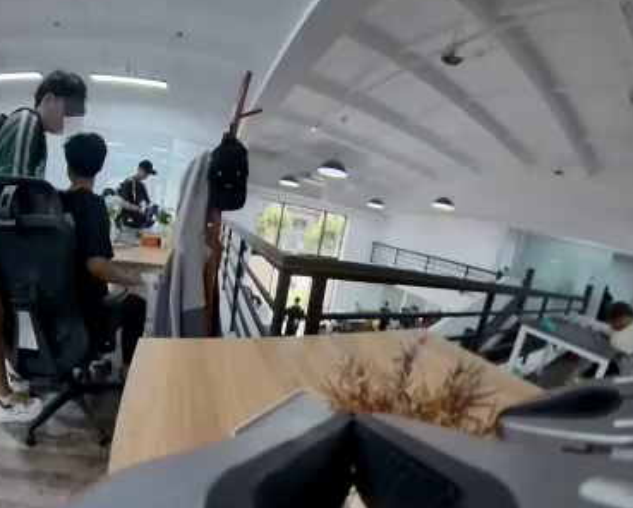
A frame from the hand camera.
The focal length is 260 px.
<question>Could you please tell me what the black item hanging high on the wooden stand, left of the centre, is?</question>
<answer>It appears to be a black backpack or bag.</answer>
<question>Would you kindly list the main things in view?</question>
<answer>People, office chair, tables, coat stand, bag, railing, dried plant, hanging lamps, windows, gripper.</answer>
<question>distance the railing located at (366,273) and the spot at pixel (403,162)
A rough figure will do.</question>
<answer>583 centimeters.</answer>
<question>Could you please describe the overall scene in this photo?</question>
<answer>This is a bright, open office on an upper level, with a dark railing overlooking the floor below. Several people are gathered around desks on the left, and a wooden table with a dried brown plant is in the foreground. Dome-shaped lamps hang from the white ceiling.</answer>
